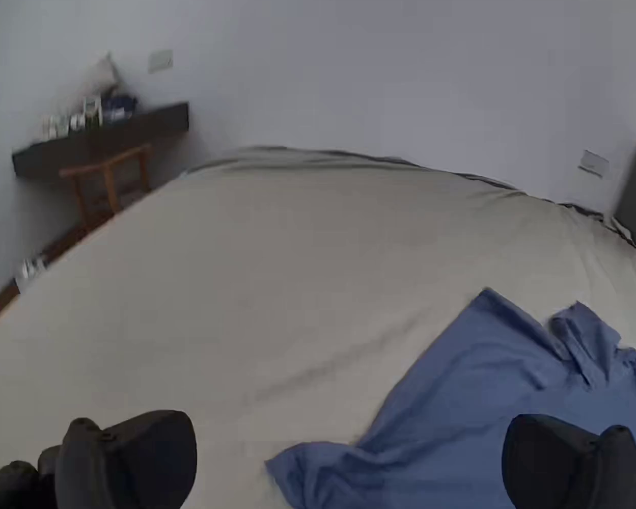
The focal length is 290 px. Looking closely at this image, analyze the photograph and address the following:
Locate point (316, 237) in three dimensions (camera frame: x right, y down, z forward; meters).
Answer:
(-0.003, -0.040, 0.661)

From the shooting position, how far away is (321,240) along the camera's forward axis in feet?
2.122

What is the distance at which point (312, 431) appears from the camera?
28.1 cm

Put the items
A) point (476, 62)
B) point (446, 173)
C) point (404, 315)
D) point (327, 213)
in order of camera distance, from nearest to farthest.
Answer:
1. point (404, 315)
2. point (327, 213)
3. point (476, 62)
4. point (446, 173)

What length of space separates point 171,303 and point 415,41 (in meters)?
1.225

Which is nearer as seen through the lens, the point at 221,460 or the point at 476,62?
the point at 221,460

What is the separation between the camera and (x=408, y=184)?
3.368 ft

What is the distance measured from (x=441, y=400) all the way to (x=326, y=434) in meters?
0.149

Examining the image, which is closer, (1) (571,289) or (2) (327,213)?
(1) (571,289)

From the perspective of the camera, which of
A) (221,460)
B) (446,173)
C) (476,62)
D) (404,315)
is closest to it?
(221,460)

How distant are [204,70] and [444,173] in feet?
4.065

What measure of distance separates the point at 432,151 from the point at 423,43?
1.562 feet

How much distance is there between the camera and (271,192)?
90.5 cm

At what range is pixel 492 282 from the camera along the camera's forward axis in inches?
20.28

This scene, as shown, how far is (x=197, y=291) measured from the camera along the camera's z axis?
49.2cm

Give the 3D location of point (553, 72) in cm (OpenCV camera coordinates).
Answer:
(95.9, -82.1, 79.3)

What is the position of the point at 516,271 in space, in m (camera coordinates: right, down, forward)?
(0.447, 0.032, 0.551)

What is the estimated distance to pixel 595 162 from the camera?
0.905m

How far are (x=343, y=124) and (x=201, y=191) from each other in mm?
662

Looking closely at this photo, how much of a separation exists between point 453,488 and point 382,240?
0.522 meters

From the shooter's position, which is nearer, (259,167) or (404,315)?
(404,315)

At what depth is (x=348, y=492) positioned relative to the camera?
219 millimetres

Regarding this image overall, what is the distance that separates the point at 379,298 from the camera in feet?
1.570
